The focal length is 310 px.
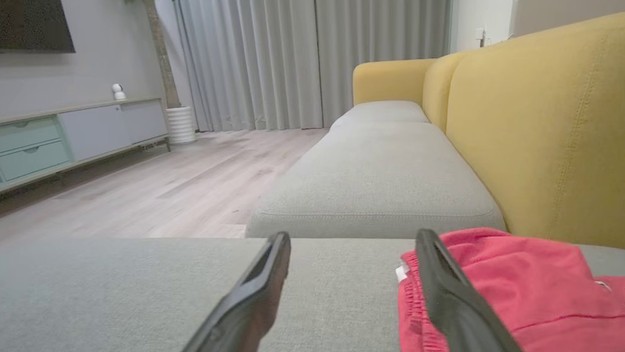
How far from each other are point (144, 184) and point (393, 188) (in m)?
1.984

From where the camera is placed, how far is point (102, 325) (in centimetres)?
31.2

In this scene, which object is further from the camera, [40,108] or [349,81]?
[349,81]

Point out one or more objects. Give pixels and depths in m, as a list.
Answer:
- garment [544, 317]: 0.167 m

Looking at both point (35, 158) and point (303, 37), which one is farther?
point (303, 37)

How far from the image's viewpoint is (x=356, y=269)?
1.171 ft

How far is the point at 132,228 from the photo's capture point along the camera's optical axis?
149.9 centimetres

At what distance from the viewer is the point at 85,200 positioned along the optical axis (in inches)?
78.02

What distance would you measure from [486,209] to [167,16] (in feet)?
13.526

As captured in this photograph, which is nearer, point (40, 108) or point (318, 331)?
point (318, 331)

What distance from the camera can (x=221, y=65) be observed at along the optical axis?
3.994 m

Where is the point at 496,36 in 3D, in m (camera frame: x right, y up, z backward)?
(1.039, 0.790, -1.737)

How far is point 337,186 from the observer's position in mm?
718

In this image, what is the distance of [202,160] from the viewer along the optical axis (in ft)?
8.957

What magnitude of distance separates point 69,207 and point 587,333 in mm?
2322

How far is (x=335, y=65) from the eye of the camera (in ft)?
12.190

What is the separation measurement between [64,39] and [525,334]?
3230 mm

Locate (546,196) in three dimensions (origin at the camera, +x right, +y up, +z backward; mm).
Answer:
(407, -33, -495)
